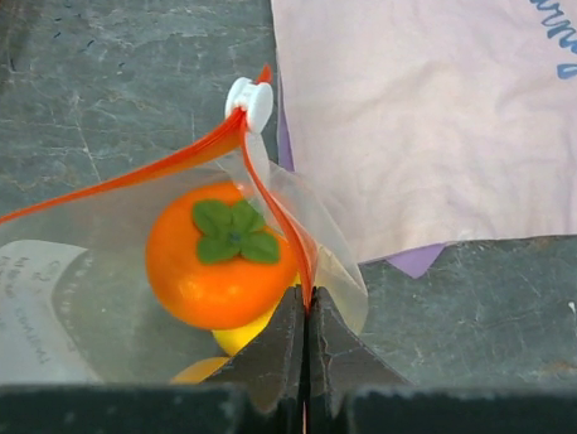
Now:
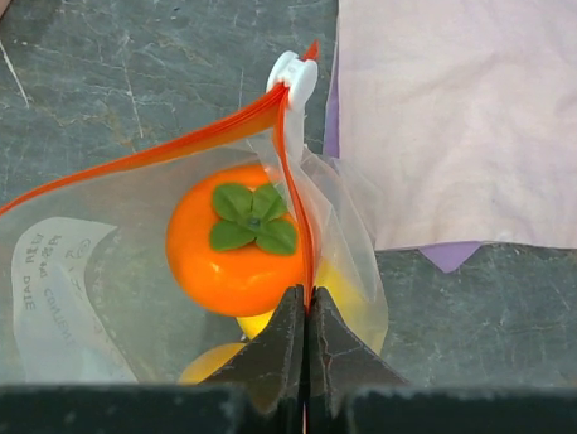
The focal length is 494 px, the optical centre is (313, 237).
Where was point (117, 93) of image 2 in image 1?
[74, 152]
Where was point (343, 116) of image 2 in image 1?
[294, 143]
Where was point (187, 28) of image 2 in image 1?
[133, 80]
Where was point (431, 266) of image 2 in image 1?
[400, 274]
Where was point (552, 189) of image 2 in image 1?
[504, 183]
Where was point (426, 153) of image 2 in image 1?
[379, 166]
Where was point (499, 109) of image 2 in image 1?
[442, 114]
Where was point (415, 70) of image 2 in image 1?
[356, 89]
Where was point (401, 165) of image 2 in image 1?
[356, 181]
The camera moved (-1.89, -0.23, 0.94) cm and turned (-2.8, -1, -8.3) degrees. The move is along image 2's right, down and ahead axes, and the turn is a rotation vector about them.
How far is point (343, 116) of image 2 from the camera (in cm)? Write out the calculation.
In image 1: (294, 143)
Lens distortion: small
Corrected for the turn = (294, 143) rotated by (2.8, 1, 8.3) degrees = (318, 117)
Shift in x = 318 − 343 = -25 px
Pixels from centre = 318 − 313 = 5 px
Depth = (focal length × move right − pixels from centre × move ahead) / shift = (494 × (-1.89) − 5 × 0.94) / (-25) = (-933.66 − 4.7) / (-25) = -938.36 / (-25) = 37.5 cm
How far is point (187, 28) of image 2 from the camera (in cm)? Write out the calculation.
In image 1: (133, 80)
Lens distortion: small
Corrected for the turn = (133, 80) rotated by (2.8, 1, 8.3) degrees = (166, 30)
Shift in x = 166 − 187 = -21 px
Pixels from centre = 166 − 313 = -147 px
Depth = (focal length × move right − pixels from centre × move ahead) / shift = (494 × (-1.89) − (-147) × 0.94) / (-21) = (-933.66 − (-138.18)) / (-21) = -795.48 / (-21) = 37.9 cm
